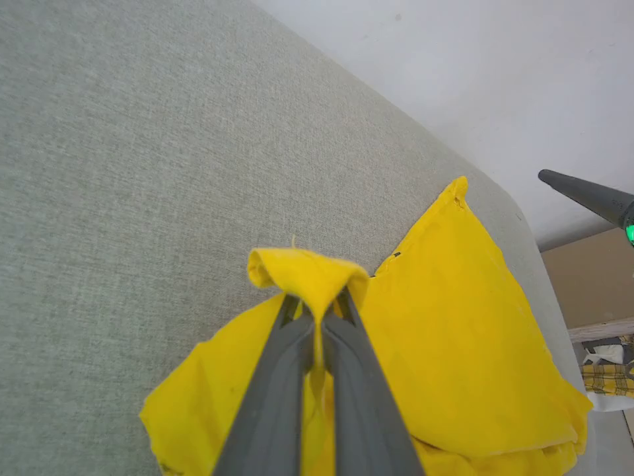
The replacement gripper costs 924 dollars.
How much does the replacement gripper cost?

The replacement gripper costs 924 dollars.

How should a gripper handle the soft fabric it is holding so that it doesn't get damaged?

Hold it with a gentle but firm pinch and move it slowly so it doesn't snag or tear.

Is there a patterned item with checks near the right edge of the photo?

Yes, there is.

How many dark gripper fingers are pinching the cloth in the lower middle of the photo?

Two fingers.

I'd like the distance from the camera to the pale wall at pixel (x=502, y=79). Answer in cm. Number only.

53.8

